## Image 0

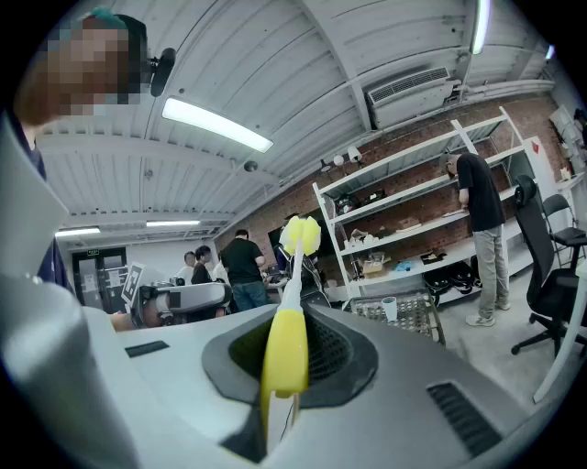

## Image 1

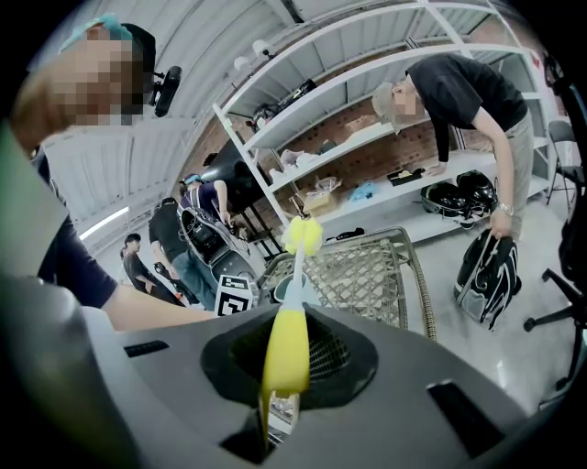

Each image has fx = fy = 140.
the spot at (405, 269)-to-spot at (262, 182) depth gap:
0.8 m.
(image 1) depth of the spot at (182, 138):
1.7 m.
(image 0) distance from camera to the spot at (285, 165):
2.5 m.
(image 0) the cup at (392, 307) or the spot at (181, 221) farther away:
The spot at (181, 221).
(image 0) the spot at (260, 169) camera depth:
2.4 m.
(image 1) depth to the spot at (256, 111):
0.9 m.
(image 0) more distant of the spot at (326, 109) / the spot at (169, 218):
The spot at (169, 218).
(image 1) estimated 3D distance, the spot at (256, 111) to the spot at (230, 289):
1.3 m.
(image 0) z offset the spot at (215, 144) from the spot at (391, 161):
0.2 m.
